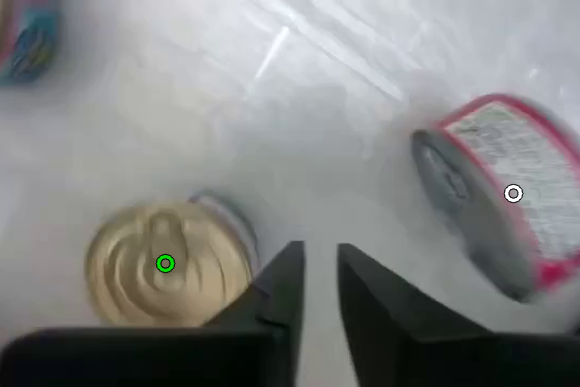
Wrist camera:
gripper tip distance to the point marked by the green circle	10.2 cm
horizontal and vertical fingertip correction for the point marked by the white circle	right: 5.7 cm, then up: 1.9 cm
